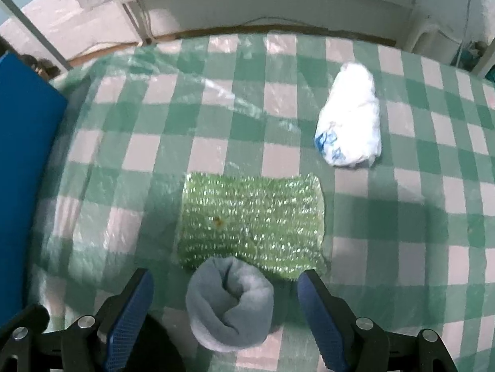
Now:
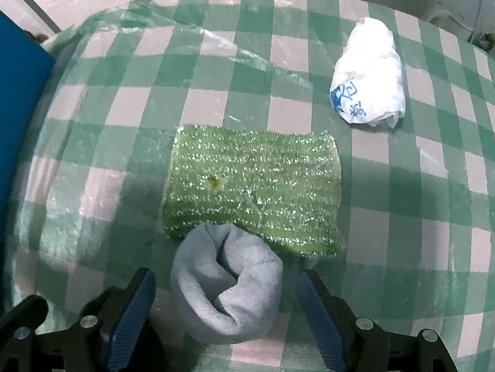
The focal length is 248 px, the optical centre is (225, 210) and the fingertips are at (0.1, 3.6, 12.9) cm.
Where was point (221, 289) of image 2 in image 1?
[226, 308]
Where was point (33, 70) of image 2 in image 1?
[48, 112]
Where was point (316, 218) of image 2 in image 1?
[302, 249]
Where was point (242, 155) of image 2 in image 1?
[241, 199]
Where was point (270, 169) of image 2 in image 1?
[264, 211]
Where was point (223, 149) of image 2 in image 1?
[225, 194]
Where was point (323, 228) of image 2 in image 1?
[308, 257]
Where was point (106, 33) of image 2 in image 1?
[115, 78]
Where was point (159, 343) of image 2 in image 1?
[178, 355]
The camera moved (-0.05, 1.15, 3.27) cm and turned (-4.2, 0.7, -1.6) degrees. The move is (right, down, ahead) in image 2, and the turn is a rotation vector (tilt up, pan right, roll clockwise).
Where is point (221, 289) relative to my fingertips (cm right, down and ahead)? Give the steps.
Same point in image 1: (226, 308)
Lens distortion: small
With the camera's turn undone = (226, 308) rotated by (4.2, -0.7, 1.6) degrees = (221, 287)
Parallax in y = 287 - 289 = -2 px, too small to triangulate
Depth ≈ 10.7 cm
Right of the camera = (x - centre x) * depth / focal length = (221 - 225) * 10.7 / 248 = -0.2 cm
Down from the camera = (y - centre y) * depth / focal length = (289 - 210) * 10.7 / 248 = 3.4 cm
From the fingertips = (right, down, depth) - fingertips = (-0.2, 3.4, 10.7) - (0.1, 3.6, 12.9) = (-0.3, -0.2, -2.2) cm
If I closed now, would that point be between the fingertips? yes
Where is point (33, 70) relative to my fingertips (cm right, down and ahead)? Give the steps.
Same point in image 1: (48, 112)
Lens distortion: too large to triangulate
Depth ≈ 16.6 cm
Right of the camera ≈ -19.7 cm
Down from the camera ≈ -14.3 cm
From the fingertips = (right, down, depth) - fingertips = (-19.7, -14.3, 16.6) - (0.1, 3.6, 12.9) = (-19.8, -17.9, 3.7) cm
If I closed now, would that point be between the fingertips? no
